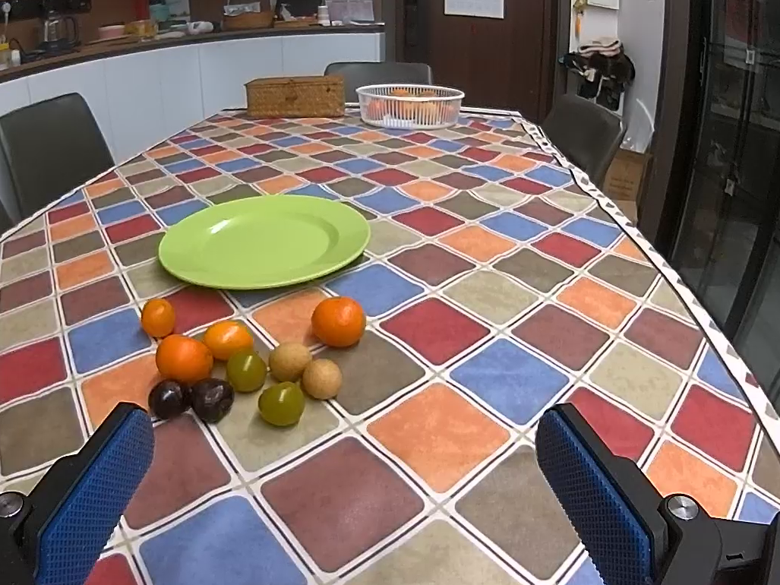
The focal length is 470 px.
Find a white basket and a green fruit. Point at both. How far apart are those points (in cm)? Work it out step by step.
White basket: pixel (395, 105), depth ~ 99.7 cm
Green fruit: pixel (281, 403), depth ~ 26.8 cm
Difference across the image ~ 46.5 cm
Depth difference = 99.7 - 26.8 = 72.9 cm
Total distance = sqrt(difference across the image**2 + depth difference**2) = sqrt(46.5**2 + 72.9**2) = 86.5 cm
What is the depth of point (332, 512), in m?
0.222
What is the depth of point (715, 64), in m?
1.291
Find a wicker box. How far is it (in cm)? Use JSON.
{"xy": [276, 94], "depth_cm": 113.8}
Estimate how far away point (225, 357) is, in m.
0.314
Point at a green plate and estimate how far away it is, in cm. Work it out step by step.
Position in the image: (260, 241)
Opposite edges: (159, 255), (369, 229)
Size in pixels = sqrt((369 - 159)**2 + (255 - 229)**2) = 212 px
Physical size ~ 21.8 cm
Depth = focal length * physical size / size in pixels = 470 * 21.8 / 212 = 48.3 cm
